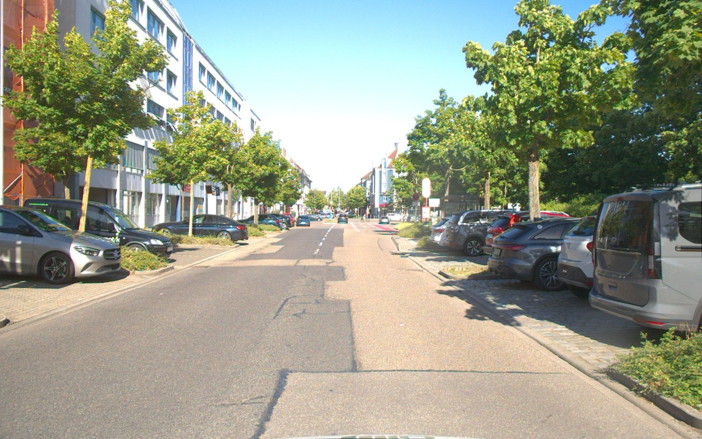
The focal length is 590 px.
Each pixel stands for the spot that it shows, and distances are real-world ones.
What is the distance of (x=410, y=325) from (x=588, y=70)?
24.8 ft

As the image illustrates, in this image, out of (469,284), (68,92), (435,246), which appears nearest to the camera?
(469,284)

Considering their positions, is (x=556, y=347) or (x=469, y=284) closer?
(x=556, y=347)

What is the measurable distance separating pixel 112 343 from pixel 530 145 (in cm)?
1111

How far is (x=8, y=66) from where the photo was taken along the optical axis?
47.7ft

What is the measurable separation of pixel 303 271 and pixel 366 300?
16.3 ft

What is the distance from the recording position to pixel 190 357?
20.4 feet

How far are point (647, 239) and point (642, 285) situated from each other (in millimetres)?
504

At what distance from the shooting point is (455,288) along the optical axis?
41.6 feet

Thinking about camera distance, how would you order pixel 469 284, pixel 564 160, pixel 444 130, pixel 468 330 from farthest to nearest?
pixel 564 160, pixel 444 130, pixel 469 284, pixel 468 330

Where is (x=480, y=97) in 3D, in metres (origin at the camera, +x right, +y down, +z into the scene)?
(3.26, -2.97, 15.50)

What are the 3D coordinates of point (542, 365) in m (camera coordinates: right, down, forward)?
(1.94, 1.49, 6.20)

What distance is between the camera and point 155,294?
36.5 feet

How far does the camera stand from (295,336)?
24.1 feet

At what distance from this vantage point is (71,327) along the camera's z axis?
8.11 m

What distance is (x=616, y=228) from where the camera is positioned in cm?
765

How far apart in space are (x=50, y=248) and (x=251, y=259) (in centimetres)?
776

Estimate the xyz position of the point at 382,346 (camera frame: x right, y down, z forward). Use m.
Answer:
(0.30, 1.45, 6.88)

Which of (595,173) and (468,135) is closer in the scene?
(468,135)

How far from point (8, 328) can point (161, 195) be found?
46131 millimetres

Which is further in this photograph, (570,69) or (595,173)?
(595,173)

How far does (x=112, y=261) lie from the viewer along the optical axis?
12.9 metres

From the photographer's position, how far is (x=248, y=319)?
27.6ft
